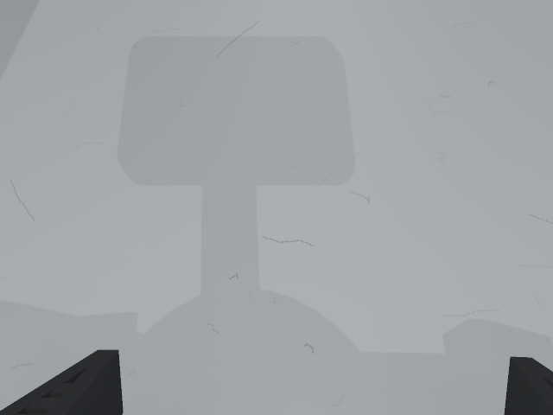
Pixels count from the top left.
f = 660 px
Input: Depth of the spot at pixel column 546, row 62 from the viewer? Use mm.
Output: 221 mm
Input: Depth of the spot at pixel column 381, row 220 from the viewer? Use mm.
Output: 188 mm
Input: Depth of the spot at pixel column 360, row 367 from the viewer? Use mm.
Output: 163 mm
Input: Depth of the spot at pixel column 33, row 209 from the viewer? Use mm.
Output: 196 mm
